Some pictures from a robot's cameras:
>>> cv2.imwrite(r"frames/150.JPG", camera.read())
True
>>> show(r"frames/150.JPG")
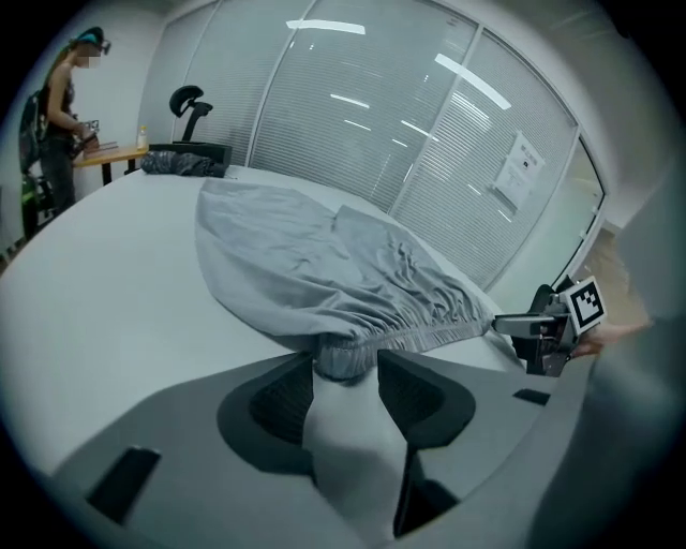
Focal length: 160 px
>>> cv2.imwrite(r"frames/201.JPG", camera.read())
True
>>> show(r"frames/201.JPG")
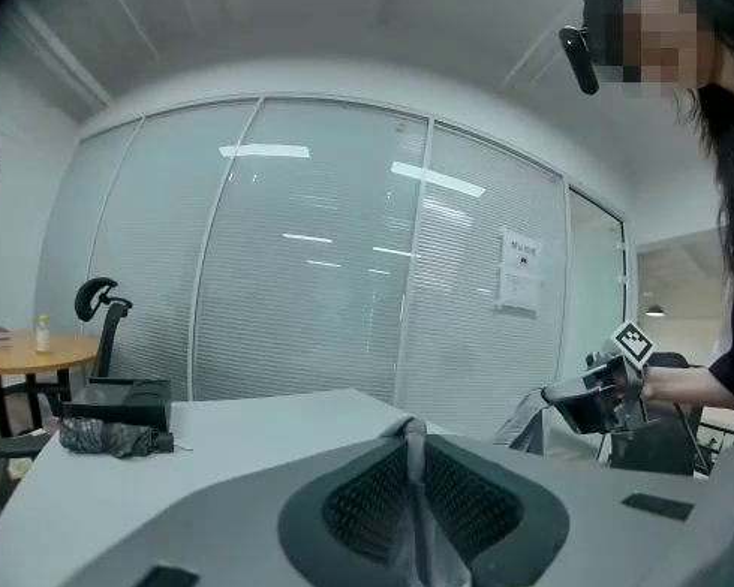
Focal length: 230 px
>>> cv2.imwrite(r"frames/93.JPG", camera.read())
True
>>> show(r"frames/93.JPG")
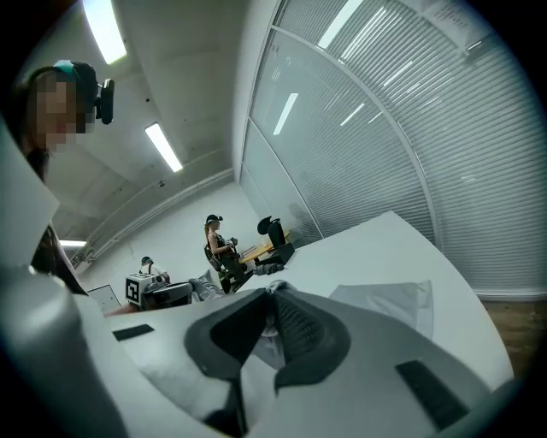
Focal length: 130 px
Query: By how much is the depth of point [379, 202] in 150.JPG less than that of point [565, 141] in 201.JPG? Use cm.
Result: 35.6 centimetres
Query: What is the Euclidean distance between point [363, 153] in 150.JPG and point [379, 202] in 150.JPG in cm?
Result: 32.1 centimetres
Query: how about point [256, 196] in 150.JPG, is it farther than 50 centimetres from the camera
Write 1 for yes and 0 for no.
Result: 0
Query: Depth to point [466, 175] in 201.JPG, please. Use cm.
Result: 123.7 centimetres
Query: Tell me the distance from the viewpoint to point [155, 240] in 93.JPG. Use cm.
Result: 260.8 centimetres
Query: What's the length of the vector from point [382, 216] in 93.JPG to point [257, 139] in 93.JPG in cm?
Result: 168.0 centimetres
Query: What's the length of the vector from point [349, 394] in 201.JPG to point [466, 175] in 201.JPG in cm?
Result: 137.5 centimetres
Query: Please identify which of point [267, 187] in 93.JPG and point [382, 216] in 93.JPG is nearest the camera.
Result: point [382, 216] in 93.JPG
